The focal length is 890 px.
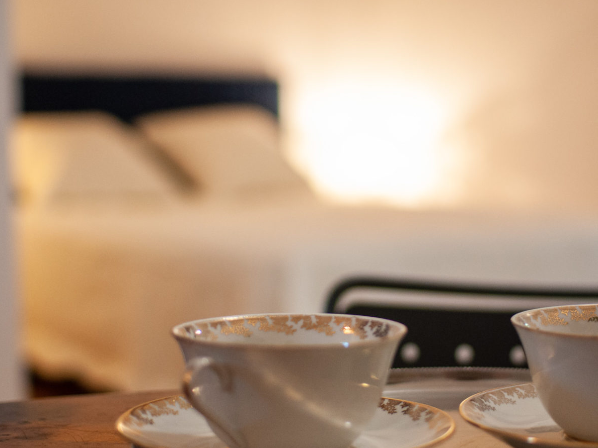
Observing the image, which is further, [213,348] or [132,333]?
[132,333]

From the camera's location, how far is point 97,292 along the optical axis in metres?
2.68

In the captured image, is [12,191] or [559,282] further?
[559,282]

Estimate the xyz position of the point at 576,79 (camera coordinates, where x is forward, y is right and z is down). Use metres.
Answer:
(3.90, 1.23, -0.65)

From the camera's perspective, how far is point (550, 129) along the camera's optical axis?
4037mm

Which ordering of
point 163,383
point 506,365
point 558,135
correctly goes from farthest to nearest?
point 558,135 > point 163,383 > point 506,365

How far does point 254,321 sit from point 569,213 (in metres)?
2.86

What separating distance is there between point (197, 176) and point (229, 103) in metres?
0.70

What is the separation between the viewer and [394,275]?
2336mm

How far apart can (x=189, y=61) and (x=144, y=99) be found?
0.36 metres

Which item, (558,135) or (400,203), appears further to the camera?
(400,203)

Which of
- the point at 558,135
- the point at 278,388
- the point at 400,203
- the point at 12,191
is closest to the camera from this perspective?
the point at 278,388

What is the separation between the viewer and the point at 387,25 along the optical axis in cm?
491

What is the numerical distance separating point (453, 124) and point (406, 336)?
3499 mm

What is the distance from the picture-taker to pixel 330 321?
563 millimetres

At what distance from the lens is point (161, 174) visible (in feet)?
12.6

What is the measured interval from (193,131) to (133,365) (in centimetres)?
165

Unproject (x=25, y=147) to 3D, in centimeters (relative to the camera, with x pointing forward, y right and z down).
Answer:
(351, -105, -30)

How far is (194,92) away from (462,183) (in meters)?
1.42

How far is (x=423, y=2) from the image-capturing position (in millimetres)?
4687

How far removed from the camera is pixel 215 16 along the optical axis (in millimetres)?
4460

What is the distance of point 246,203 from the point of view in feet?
12.2

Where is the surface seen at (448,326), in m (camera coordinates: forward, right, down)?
(1.12, 0.19, 0.13)
